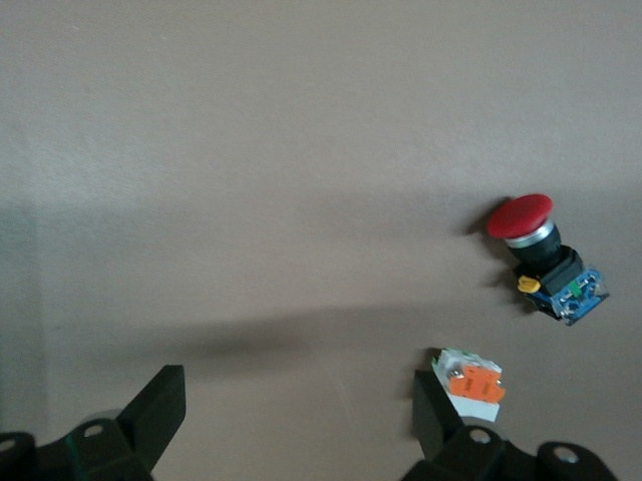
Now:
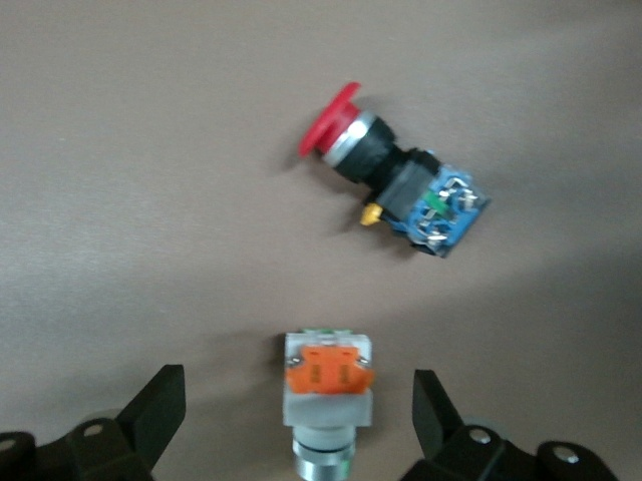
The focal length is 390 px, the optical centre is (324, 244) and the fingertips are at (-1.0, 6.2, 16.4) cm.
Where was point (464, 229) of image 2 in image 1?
[588, 310]
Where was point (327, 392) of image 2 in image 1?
[472, 397]
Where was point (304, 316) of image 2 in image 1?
[445, 337]
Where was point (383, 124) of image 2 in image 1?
[557, 229]
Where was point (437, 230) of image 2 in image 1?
[569, 306]
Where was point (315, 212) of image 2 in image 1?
[476, 268]
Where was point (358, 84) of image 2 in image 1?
[552, 201]
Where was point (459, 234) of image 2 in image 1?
[583, 313]
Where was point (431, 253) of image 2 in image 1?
[556, 317]
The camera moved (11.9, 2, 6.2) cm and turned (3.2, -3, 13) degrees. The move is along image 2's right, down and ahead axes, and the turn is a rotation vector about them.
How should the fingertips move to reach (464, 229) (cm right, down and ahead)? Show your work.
Same point in image 1: (588, 310)
Lens distortion: small
With the camera's turn undone = (588, 310) rotated by (-3.2, 3, -13) degrees = (632, 269)
Disparity in x = 632 − 464 = 168 px
Pixels from centre = 632 − 324 = 308 px
Depth = (focal length × move right − pixels from centre × move ahead) ÷ disparity = (390 × 11.9 − 308 × 6.2) ÷ 168 = (4641 − 1909.6) ÷ 168 = 2731.4 ÷ 168 = 16.3 cm
Right of the camera = (x − centre x) × depth ÷ focal length = (464 − 324) × 16.3 ÷ 390 = 5.9 cm
Down from the camera = (y − centre y) × depth ÷ focal length = (229 − 244) × 16.3 ÷ 390 = -0.6 cm
Offset = (right, down, depth) − fingertips = (5.9, -0.6, 16.3) − (-1.0, 6.2, 16.4) = (6.9, -6.8, -0.1) cm
Between the fingers? no
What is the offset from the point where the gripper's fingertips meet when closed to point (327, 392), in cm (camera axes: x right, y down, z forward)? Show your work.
Same point in image 1: (472, 397)
Lens distortion: small
With the camera's turn undone = (472, 397) rotated by (-3.2, 3, -13) degrees = (534, 385)
Disparity in x = 534 − 327 = 207 px
Pixels from centre = 534 − 324 = 210 px
Depth = (focal length × move right − pixels from centre × move ahead) ÷ disparity = (390 × 11.9 − 210 × 6.2) ÷ 207 = (4641 − 1302) ÷ 207 = 3339 ÷ 207 = 16.1 cm
Right of the camera = (x − centre x) × depth ÷ focal length = (327 − 324) × 16.1 ÷ 390 = 0.1 cm
Down from the camera = (y − centre y) × depth ÷ focal length = (392 − 244) × 16.1 ÷ 390 = 6.1 cm
Offset = (right, down, depth) − fingertips = (0.1, 6.1, 16.1) − (-1.0, 6.2, 16.4) = (1.1, -0.1, -0.3) cm
Between the fingers? yes
